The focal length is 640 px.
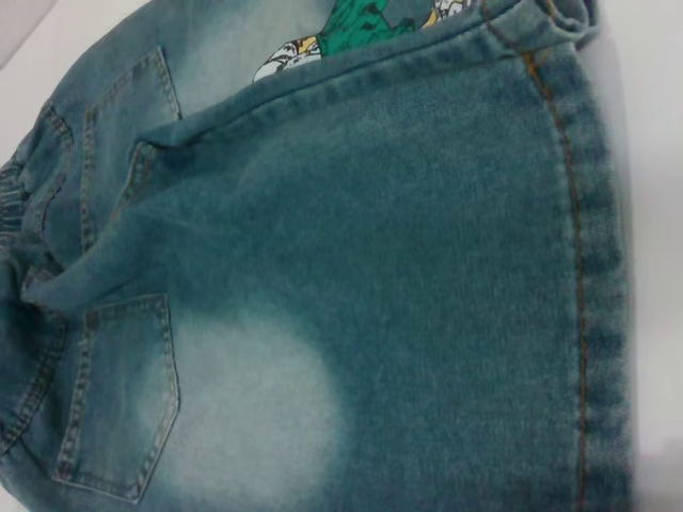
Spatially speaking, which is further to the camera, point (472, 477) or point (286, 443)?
point (286, 443)

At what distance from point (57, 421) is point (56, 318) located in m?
0.069

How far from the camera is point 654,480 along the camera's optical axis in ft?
0.583

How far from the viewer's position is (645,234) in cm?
18.8

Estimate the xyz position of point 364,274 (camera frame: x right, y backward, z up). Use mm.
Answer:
(5, -262, -6)

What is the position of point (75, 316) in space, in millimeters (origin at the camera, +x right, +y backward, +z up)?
(-183, -430, -37)

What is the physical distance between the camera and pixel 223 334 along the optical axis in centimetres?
32.3

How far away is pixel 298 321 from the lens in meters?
0.286

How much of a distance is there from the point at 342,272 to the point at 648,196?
0.123 metres

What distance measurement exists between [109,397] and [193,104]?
0.183 meters

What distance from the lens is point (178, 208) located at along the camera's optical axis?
33.3cm

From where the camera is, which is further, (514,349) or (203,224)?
(203,224)

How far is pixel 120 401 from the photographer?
383 mm

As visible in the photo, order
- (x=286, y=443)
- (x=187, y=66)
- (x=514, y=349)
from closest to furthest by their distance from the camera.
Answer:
1. (x=514, y=349)
2. (x=286, y=443)
3. (x=187, y=66)

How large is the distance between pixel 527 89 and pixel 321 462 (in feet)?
0.542

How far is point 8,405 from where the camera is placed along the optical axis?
419 mm

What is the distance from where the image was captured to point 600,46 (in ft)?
0.671

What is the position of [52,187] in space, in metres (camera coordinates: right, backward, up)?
(-0.230, -0.502, 0.057)

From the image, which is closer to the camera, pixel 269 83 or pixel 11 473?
pixel 269 83

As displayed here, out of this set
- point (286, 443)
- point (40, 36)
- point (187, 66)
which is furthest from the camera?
point (40, 36)

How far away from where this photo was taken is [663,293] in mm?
182

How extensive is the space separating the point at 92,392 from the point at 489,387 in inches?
11.30

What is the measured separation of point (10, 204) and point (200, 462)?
0.320m
